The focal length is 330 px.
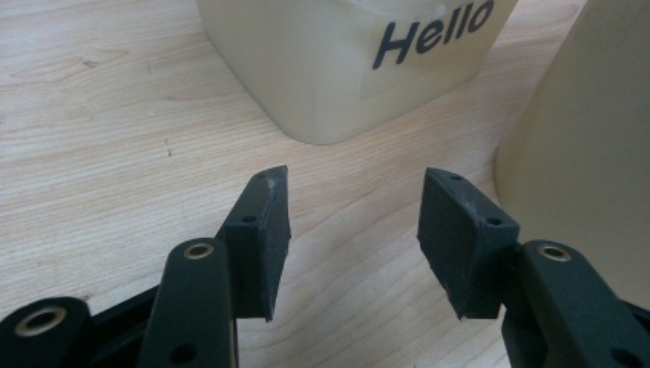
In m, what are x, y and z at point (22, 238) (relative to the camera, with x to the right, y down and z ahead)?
(-0.122, 0.022, 0.133)

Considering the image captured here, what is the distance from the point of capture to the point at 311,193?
0.150 m

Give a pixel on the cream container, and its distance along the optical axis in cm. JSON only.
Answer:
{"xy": [361, 62], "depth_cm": 12.8}

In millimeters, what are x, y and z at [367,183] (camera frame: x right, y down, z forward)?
(19, -1, 154)

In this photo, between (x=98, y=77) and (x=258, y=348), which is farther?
(x=98, y=77)

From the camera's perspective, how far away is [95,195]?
145 millimetres

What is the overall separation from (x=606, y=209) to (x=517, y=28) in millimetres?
179

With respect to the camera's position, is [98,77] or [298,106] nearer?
[298,106]

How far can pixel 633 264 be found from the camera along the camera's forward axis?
0.344 ft

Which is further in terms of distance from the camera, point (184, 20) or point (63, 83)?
point (184, 20)

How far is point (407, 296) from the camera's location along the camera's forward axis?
12.7cm

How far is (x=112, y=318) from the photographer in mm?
61

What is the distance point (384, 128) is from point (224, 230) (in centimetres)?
11.9

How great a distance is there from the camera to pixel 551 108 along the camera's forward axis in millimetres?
121

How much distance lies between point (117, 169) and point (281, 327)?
0.344 ft

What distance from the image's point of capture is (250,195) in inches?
3.46

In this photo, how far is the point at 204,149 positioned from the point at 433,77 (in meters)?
0.118

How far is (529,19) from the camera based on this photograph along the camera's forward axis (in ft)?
0.788
